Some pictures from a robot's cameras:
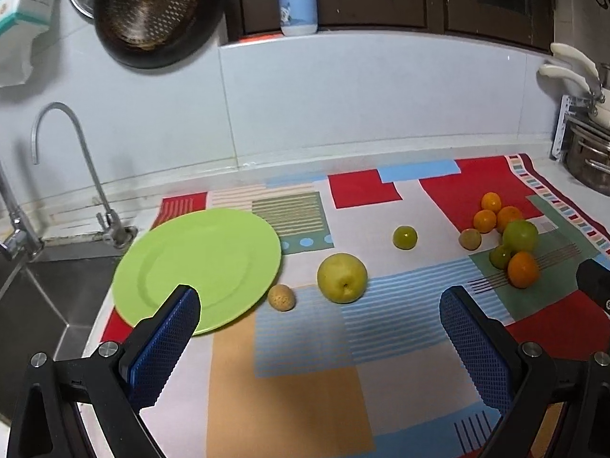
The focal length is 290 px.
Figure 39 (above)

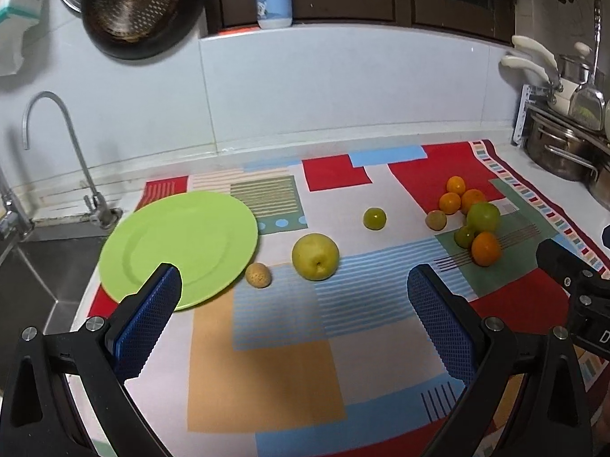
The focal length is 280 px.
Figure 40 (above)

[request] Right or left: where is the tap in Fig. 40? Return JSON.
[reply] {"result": "left"}
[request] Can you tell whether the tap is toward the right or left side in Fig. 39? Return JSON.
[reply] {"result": "left"}
